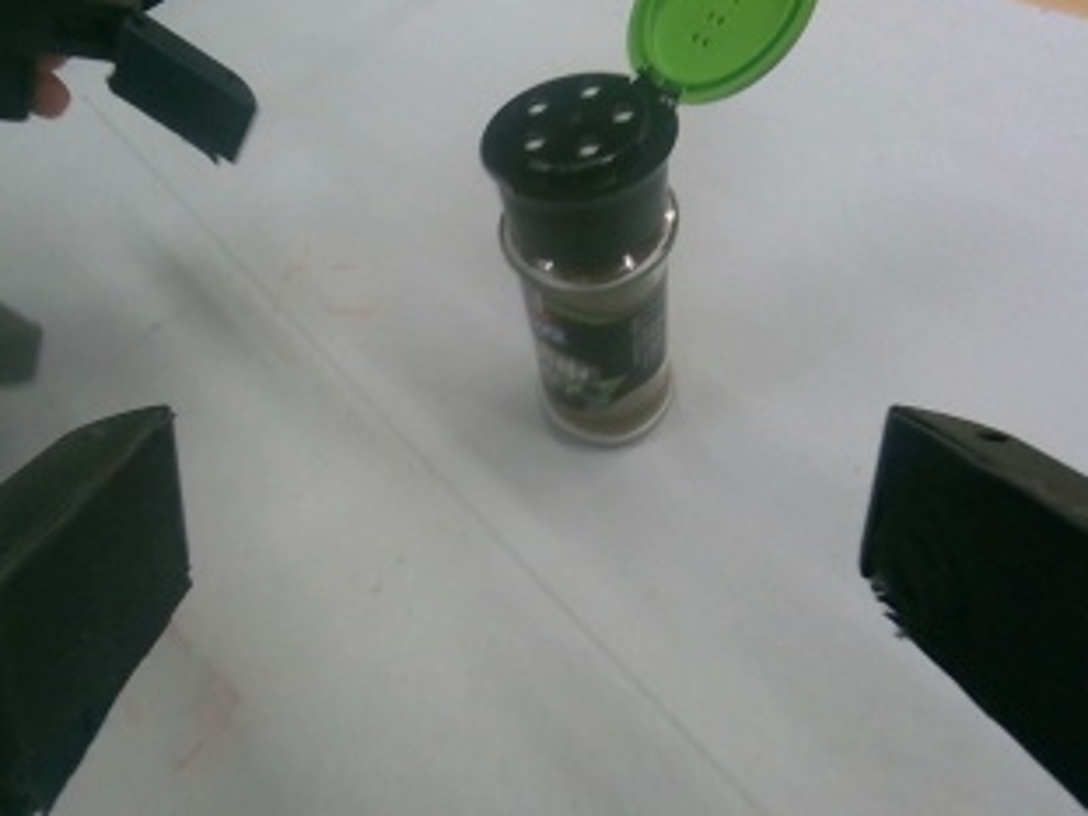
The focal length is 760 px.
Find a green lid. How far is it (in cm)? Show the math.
Position in the image: (725, 29)
Edges: (627, 40), (795, 40)
Size in the image = 795 - 627 = 168 px
Real size ~ 3.5 cm
Distance from the camera = focal length * real size / size in the image = 760 * 3.5 / 168 = 15.8 cm
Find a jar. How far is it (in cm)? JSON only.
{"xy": [589, 271], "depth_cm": 16.9}
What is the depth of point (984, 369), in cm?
22.1
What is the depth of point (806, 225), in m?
0.262
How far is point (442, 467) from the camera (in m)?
0.242
